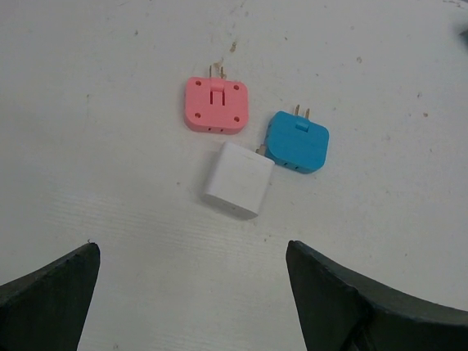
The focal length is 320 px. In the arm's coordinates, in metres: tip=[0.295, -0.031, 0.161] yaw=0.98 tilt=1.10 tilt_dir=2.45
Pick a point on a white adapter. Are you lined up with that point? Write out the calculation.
White adapter: pixel (236, 186)
Spot straight below the gripper: (170, 260)
Offset right in the picture ≈ 0.055 m
Offset up in the picture ≈ 0.063 m
Picture right, in the arm's axes = (cos(yaw), sin(yaw)) = (cos(0.98), sin(0.98)) = (0.557, 0.830)
Picture up, in the arm's axes = (-sin(yaw), cos(yaw)) = (-0.830, 0.557)
Move = offset right × picture right + offset up × picture up = 0.055 × (0.557, 0.830) + 0.063 × (-0.830, 0.557) = (-0.022, 0.081) m
Goal = tip + move = (0.295, -0.031) + (-0.022, 0.081) = (0.273, 0.050) m
Length of the move = √((-0.022)² + 0.081²) = 0.084 m
Lined up (within 0.02 m)? 0.084 ≥ 0.02, so no
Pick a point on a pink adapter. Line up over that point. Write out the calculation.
Pink adapter: pixel (216, 101)
Spot straight below the gripper: (170, 260)
Offset right in the picture ≈ 0.040 m
Offset up in the picture ≈ 0.156 m
Picture right, in the arm's axes = (cos(yaw), sin(yaw)) = (cos(0.98), sin(0.98)) = (0.557, 0.830)
Picture up, in the arm's axes = (-sin(yaw), cos(yaw)) = (-0.830, 0.557)
Move = offset right × picture right + offset up × picture up = 0.040 × (0.557, 0.830) + 0.156 × (-0.830, 0.557) = (-0.107, 0.120) m
Goal = tip + move = (0.295, -0.031) + (-0.107, 0.120) = (0.188, 0.089) m
Length of the move = √((-0.107)² + 0.120²) = 0.161 m
Already lined up (within 0.02 m)? 0.161 ≥ 0.02, so no
